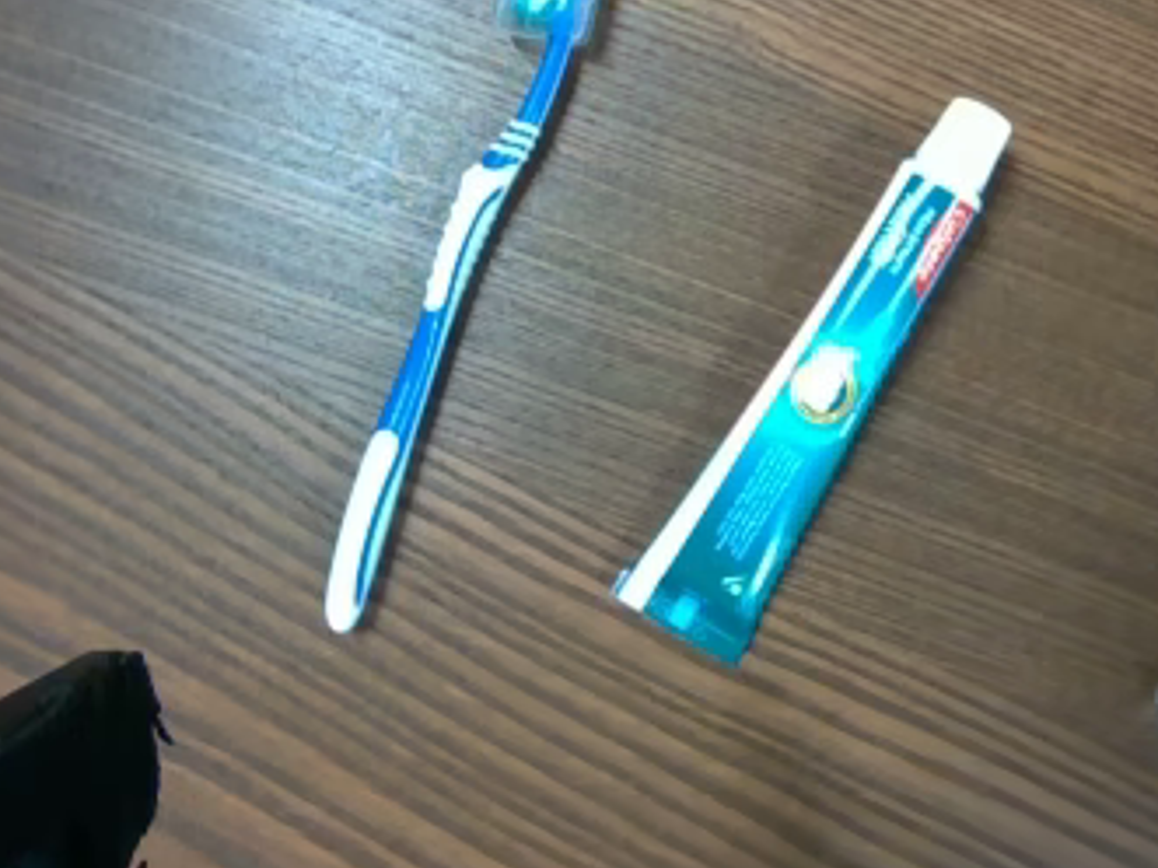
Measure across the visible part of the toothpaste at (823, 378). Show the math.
Actual size ~ 14.3 cm
Endpoints: (671, 632), (985, 109)
Apparent size = sqrt((985 - 671)**2 + (632 - 109)**2) = 610 px
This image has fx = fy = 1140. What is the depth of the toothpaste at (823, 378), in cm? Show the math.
Distance = focal length * actual size / apparent size = 1140 * 14.3 / 610 = 26.7 cm
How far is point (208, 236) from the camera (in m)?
0.283
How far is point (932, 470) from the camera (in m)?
0.277
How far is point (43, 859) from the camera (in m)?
0.082
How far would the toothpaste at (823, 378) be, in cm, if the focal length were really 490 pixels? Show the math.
Distance = focal length * actual size / apparent size = 490 * 14.3 / 610 = 11.5 cm
